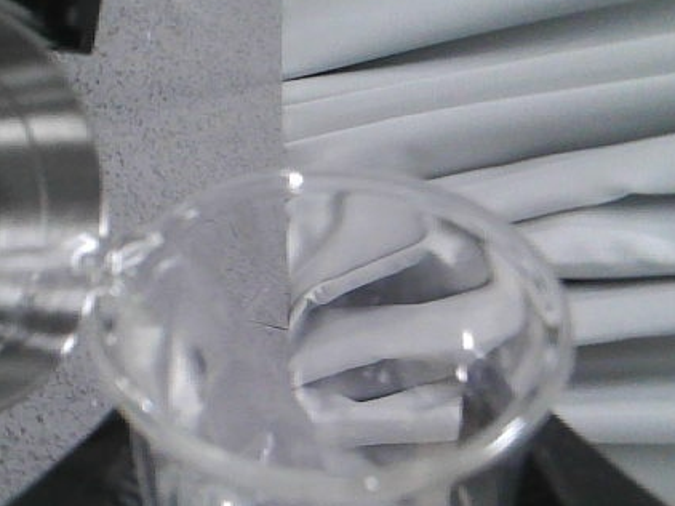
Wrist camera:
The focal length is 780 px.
Checking: how far is the surface at <391, 226> from my camera right now? No need to be exact.
=> ~152 millimeters
Quick check: how far is the surface at <584, 244> from the surface at <391, 226>? No need to be exact.
=> ~385 millimeters
Estimate how far from the lens the surface at <435, 240> is. No need to be exact.
=> ~140 millimeters
what depth is the surface at <256, 473> at
No need to be exact.
=> ~75 millimeters
How far back from the lens is the surface at <91, 228>? No need to be exact.
=> ~107 millimeters
Along the viewing direction, how far away is the surface at <584, 244>? No need to be exact.
=> ~507 millimeters
